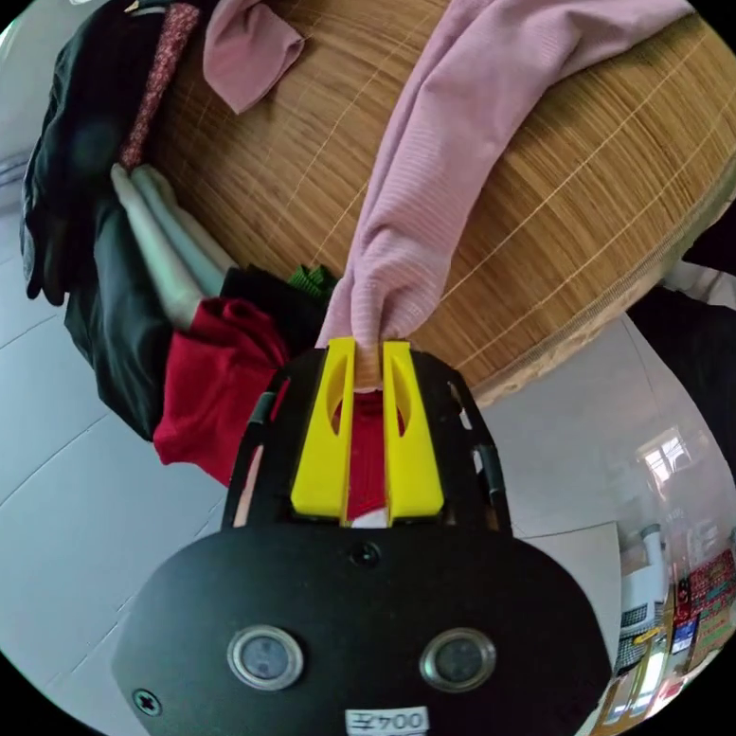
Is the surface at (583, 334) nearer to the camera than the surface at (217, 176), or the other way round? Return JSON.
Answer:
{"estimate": "surface at (583, 334)"}
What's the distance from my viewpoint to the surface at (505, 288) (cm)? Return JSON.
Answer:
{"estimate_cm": 27.6}
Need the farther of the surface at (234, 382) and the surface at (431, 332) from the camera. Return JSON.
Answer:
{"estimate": "surface at (431, 332)"}
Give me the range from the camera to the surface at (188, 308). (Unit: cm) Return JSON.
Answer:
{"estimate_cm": 28.6}
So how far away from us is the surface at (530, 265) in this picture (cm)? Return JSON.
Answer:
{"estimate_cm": 25.0}
